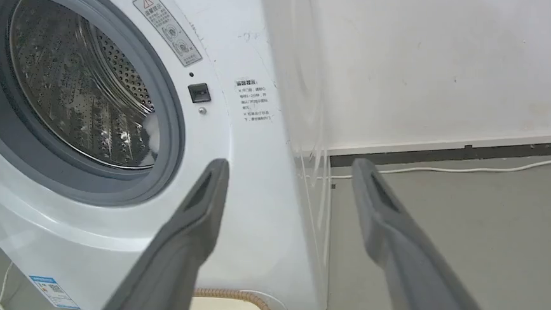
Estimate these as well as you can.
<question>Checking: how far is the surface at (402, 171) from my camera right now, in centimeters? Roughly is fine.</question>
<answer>90 centimeters</answer>
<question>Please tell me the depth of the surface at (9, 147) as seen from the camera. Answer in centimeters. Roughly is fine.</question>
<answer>47 centimeters</answer>
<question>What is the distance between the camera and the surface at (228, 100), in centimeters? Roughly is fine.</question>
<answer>33 centimeters</answer>
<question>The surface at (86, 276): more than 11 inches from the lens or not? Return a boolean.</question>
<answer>True</answer>
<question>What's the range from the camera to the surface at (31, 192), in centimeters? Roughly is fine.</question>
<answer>52 centimeters</answer>
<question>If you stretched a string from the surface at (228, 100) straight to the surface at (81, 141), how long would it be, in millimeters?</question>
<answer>412 millimeters</answer>
